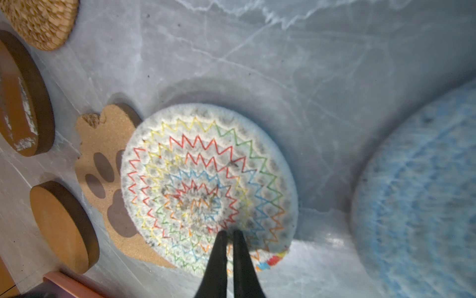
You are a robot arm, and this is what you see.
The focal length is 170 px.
Prompt: vertical distance from gripper axis to the blue coaster at pixel (414, 219) (gripper frame)? Use a full sentence.
Response: Seen from the wrist camera, the blue coaster at pixel (414, 219) sits off the gripper axis vertically, at 35 millimeters up.

Prompt: Is the blue coaster at pixel (414, 219) sitting left or right of the fingertips? Use a full sentence.
Response: Aligning the TCP with the blue coaster at pixel (414, 219) requires a shift to the right.

Prompt: Estimate depth: the blue coaster at pixel (414, 219). Use a full sentence.
Response: The distance from the camera to the blue coaster at pixel (414, 219) is 64 millimeters.

